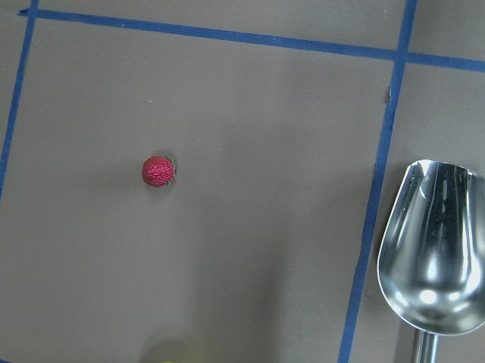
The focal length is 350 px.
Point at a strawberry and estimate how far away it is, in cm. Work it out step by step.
Position in the image: (159, 172)
Edges: (142, 171), (175, 171)
Size in the image = 175 - 142 = 33 px
Actual size: about 3.2 cm
Depth = focal length * actual size / size in the image = 350 * 3.2 / 33 = 33.9 cm
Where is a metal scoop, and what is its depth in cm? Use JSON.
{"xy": [436, 249], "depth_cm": 30.2}
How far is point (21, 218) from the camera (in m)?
0.389
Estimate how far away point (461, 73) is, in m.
0.323
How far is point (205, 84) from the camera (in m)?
0.360
